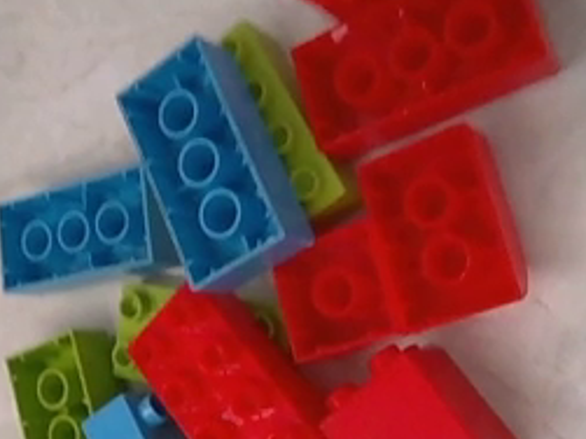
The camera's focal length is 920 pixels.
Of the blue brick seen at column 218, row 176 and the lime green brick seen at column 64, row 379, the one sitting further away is the lime green brick.
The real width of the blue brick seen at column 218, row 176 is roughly 35 mm.
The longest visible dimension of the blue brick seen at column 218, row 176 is 66 mm.
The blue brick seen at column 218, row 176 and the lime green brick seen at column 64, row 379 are 93 mm apart.
